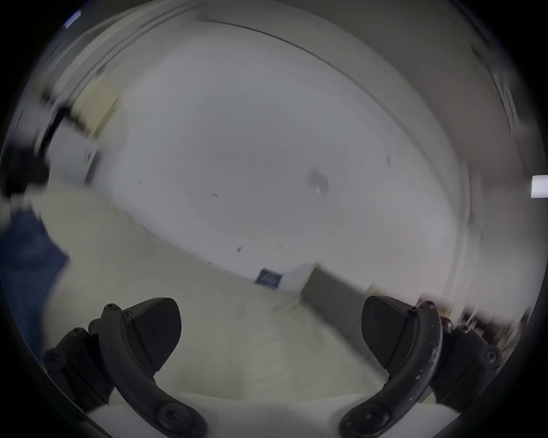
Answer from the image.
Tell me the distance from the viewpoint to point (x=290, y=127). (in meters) Maybe 1.241 meters.
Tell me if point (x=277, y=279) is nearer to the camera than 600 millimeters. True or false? false
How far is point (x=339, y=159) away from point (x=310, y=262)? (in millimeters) The distance is about 966 millimeters.
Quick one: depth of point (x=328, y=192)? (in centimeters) About 133.5 centimeters from the camera.
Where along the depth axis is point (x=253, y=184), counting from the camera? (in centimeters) Roughly 119.0 centimeters from the viewpoint.
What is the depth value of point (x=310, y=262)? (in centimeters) 131.1 centimeters, roughly.
